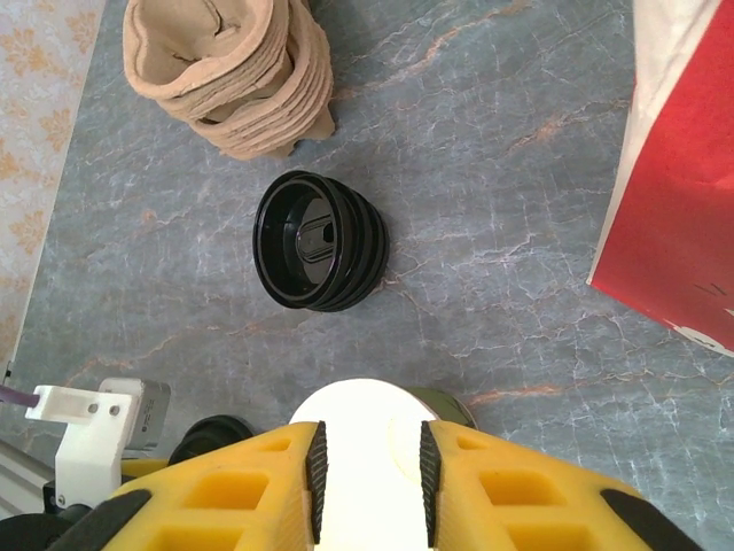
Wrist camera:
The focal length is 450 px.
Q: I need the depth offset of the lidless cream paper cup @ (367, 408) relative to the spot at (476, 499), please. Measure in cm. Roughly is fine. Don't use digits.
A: Fourteen centimetres.
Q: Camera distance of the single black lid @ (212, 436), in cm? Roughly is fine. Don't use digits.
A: Thirty-five centimetres.
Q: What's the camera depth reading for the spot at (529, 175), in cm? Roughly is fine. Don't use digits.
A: Thirty centimetres.
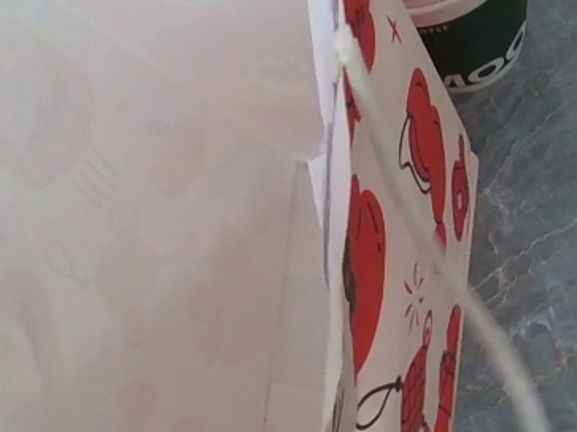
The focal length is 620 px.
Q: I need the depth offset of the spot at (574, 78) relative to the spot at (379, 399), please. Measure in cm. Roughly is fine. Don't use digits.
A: Twenty-one centimetres.
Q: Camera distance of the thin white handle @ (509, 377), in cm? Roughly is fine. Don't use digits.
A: Thirty-one centimetres.
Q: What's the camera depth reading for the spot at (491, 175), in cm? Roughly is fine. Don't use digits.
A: Thirty-four centimetres.
